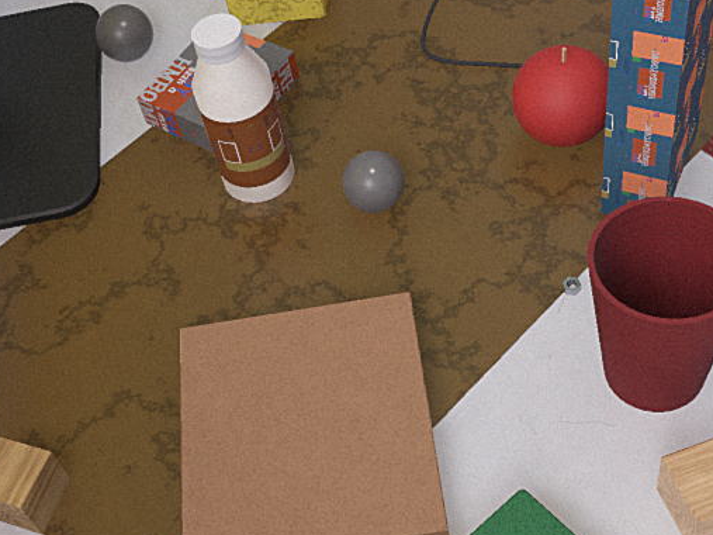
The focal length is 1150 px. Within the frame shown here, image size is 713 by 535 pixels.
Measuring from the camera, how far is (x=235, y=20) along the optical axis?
674 millimetres

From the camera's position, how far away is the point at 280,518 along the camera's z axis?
589mm

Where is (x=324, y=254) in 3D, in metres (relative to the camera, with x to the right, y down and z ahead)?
(-0.020, -0.008, 0.724)

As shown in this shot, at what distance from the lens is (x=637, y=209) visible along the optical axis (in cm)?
58.8

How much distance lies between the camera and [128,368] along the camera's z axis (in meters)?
0.69

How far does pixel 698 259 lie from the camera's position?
0.60 m

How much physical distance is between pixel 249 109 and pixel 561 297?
0.22 metres

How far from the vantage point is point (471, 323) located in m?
0.68

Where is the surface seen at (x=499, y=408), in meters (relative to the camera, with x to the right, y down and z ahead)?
(0.080, 0.079, 0.643)

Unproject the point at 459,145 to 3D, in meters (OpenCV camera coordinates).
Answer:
(0.068, -0.081, 0.764)

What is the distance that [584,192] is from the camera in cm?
72.6

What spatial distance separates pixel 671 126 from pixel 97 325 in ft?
1.19

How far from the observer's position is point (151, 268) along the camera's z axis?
736 mm

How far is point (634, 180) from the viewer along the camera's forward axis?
2.226 feet
